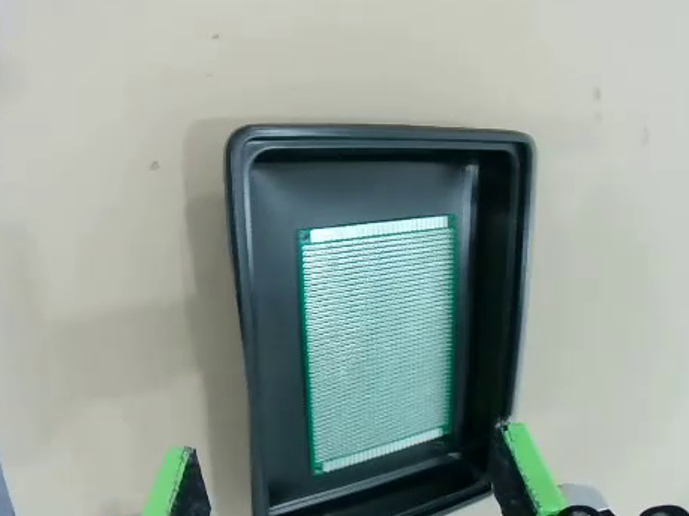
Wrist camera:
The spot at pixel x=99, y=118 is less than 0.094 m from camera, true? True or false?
false
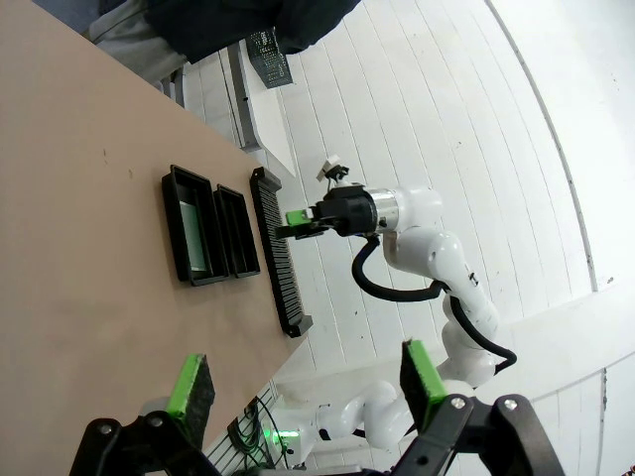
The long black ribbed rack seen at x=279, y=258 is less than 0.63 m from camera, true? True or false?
false
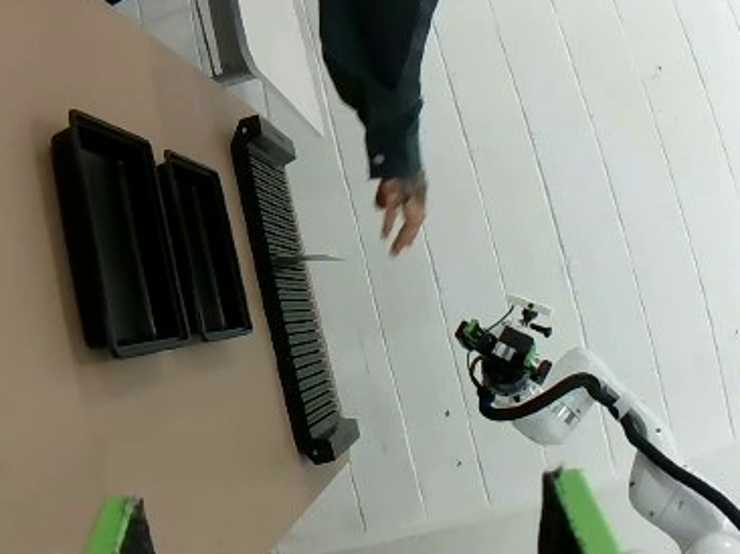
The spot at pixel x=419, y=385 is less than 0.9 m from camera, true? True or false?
false
